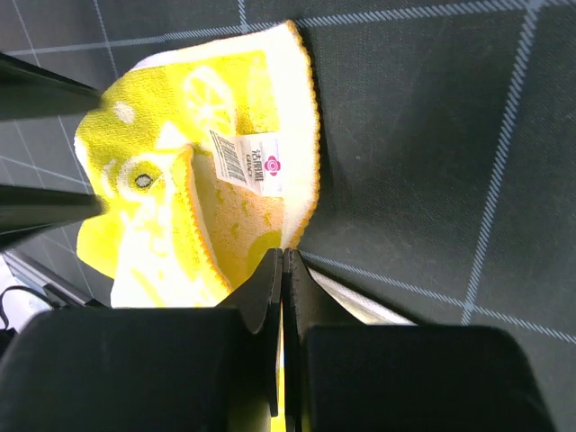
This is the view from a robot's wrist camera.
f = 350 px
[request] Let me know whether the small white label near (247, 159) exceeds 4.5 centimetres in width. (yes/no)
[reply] no
